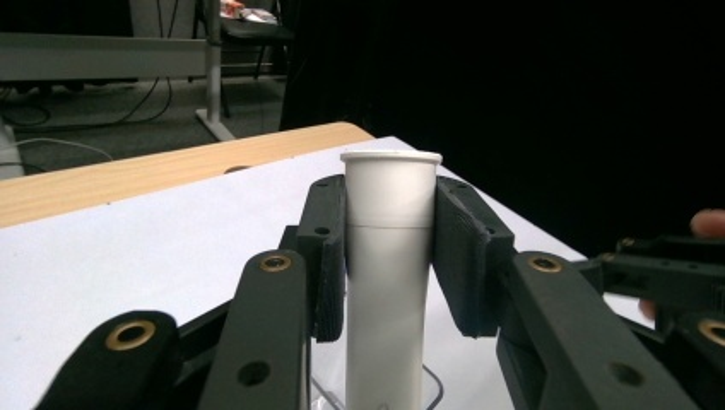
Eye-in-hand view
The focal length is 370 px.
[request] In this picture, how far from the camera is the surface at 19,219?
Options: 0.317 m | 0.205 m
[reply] 0.317 m
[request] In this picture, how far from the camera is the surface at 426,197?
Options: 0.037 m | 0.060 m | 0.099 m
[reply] 0.099 m
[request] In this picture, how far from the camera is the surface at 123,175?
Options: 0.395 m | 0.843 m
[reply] 0.395 m
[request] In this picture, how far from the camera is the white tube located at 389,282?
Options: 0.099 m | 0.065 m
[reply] 0.099 m
